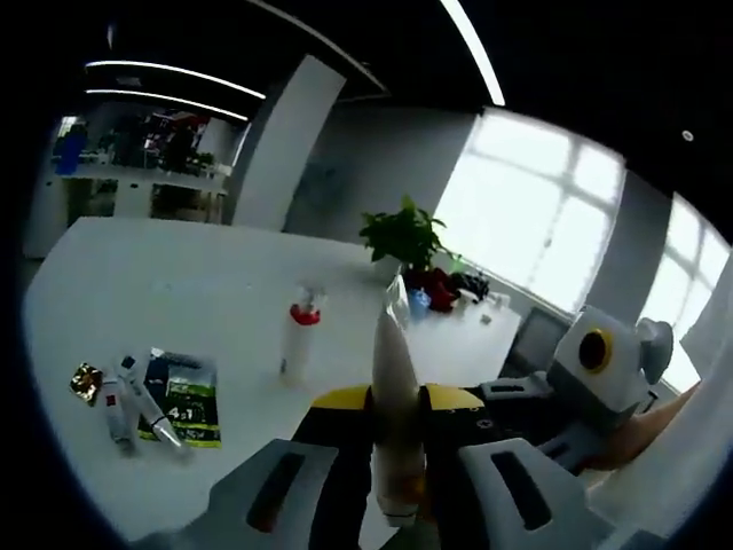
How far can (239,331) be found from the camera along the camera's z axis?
15.20 inches

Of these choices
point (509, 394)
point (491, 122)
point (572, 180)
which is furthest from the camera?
point (491, 122)

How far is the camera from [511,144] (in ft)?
6.281

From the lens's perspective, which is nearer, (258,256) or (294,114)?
(258,256)

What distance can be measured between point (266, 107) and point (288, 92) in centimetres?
35.3

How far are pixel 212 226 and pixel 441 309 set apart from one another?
1.056 m

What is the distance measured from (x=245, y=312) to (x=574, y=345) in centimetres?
54.2

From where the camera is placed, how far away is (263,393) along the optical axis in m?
0.293

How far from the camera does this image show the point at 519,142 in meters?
1.868

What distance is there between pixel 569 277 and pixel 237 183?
11.512 ft

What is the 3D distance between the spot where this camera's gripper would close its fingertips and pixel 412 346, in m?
0.511

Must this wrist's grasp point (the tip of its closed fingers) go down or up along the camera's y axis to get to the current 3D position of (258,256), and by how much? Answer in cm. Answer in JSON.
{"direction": "up", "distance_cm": 14.1}

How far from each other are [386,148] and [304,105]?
112.4cm

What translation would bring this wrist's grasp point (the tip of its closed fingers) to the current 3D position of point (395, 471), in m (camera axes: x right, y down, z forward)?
(0.005, 0.032, -0.042)

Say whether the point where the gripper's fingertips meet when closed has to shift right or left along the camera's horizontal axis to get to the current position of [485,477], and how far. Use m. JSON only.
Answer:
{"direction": "right", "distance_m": 0.027}

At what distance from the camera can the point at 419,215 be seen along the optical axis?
105.1 cm

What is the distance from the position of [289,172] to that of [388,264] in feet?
7.334

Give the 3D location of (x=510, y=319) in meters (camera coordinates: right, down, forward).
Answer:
(0.746, 0.232, 1.374)

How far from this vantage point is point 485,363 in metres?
0.668

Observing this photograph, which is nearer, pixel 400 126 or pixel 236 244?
pixel 236 244

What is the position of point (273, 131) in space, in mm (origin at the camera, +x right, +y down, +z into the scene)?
(-1258, -1611, 2000)

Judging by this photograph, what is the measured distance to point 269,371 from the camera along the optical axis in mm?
338

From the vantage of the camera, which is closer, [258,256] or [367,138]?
[258,256]

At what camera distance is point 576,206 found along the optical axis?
163.7 centimetres

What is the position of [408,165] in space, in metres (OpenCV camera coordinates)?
(0.195, -1.283, 2.459)

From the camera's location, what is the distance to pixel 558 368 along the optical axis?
0.136 metres

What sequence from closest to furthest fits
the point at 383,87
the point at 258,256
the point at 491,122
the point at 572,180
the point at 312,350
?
1. the point at 312,350
2. the point at 258,256
3. the point at 572,180
4. the point at 491,122
5. the point at 383,87
